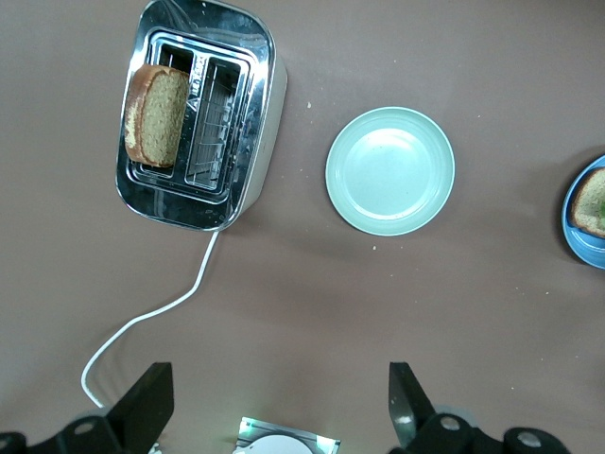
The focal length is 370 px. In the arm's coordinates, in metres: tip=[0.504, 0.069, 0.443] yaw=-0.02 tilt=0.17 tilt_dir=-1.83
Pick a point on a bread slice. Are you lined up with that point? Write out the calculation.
Bread slice: pixel (156, 98)
Spot straight below the gripper: (310, 199)
Gap right in the picture: about -0.148 m
Gap up in the picture: about 0.141 m
Picture right, in the arm's axes = (cos(yaw), sin(yaw)) = (cos(-0.02), sin(-0.02)) = (1.000, -0.020)
Picture up, in the arm's axes = (-sin(yaw), cos(yaw)) = (0.020, 1.000)
Move = gap right * picture right + gap up * picture up = -0.148 * (1.000, -0.020) + 0.141 * (0.020, 1.000) = (-0.145, 0.144) m
Goal = tip + move = (0.504, 0.069) + (-0.145, 0.144) = (0.359, 0.213) m
Length of the move = sqrt((-0.145)^2 + 0.144^2) = 0.204 m
Lined up (within 0.02 m)? 0.204 >= 0.02, so no
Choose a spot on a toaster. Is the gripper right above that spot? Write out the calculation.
Toaster: pixel (215, 42)
Spot straight below the gripper: (310, 199)
Gap right in the picture: about -0.091 m
Gap up in the picture: about 0.198 m
Picture right, in the arm's axes = (cos(yaw), sin(yaw)) = (cos(-0.02), sin(-0.02)) = (1.000, -0.020)
Picture up, in the arm's axes = (-sin(yaw), cos(yaw)) = (0.020, 1.000)
Move = gap right * picture right + gap up * picture up = -0.091 * (1.000, -0.020) + 0.198 * (0.020, 1.000) = (-0.087, 0.200) m
Goal = tip + move = (0.504, 0.069) + (-0.087, 0.200) = (0.417, 0.269) m
Length of the move = sqrt((-0.087)^2 + 0.200^2) = 0.218 m
Lined up (within 0.02 m)? 0.218 >= 0.02, so no
